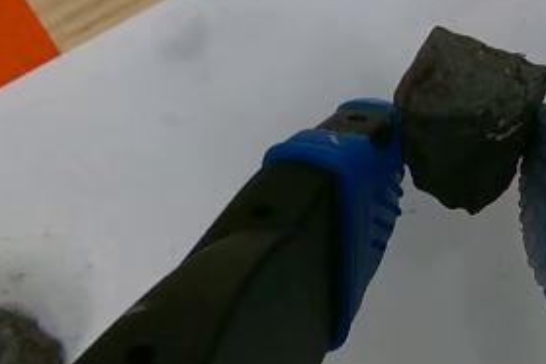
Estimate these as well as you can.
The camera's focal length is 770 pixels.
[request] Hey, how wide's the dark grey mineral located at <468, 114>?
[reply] 0.025 m
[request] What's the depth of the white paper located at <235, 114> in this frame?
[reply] 0.143 m
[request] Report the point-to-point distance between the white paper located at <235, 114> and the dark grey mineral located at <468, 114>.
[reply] 0.043 m
